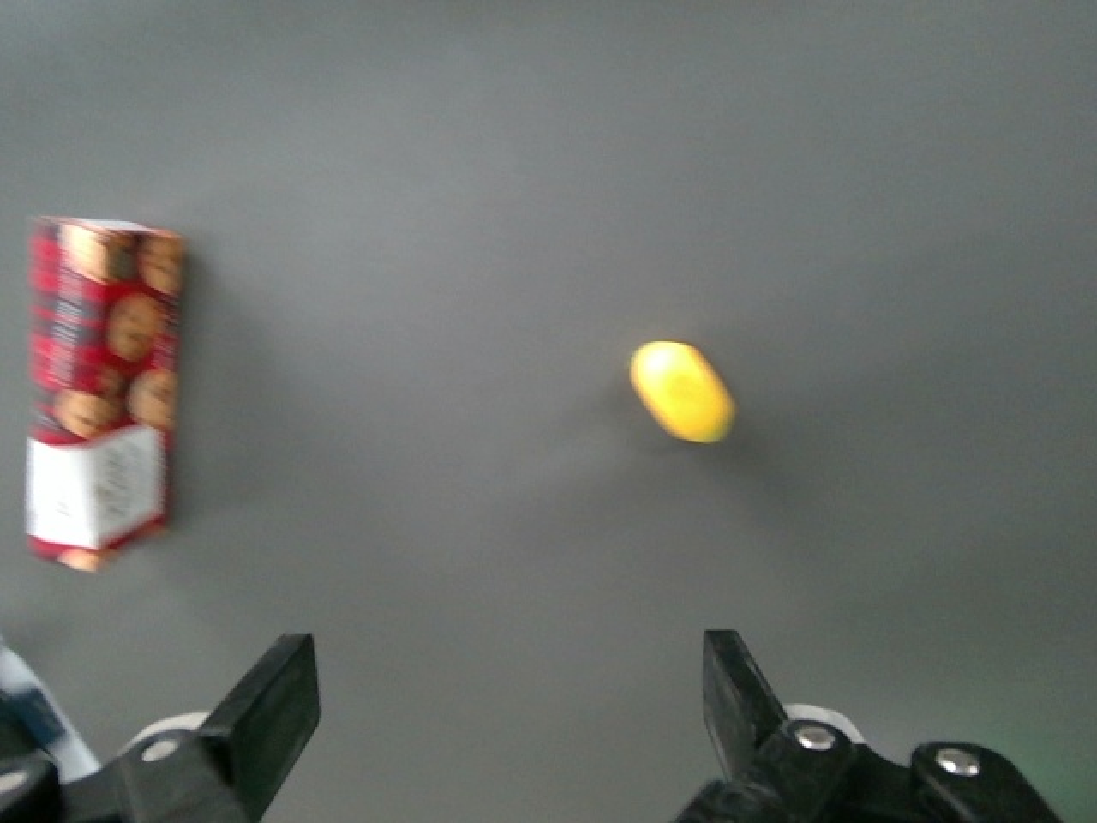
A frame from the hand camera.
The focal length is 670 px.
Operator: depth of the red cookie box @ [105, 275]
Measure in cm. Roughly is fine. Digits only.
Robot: 45
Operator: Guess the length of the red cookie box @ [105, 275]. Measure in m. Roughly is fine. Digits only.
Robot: 0.25
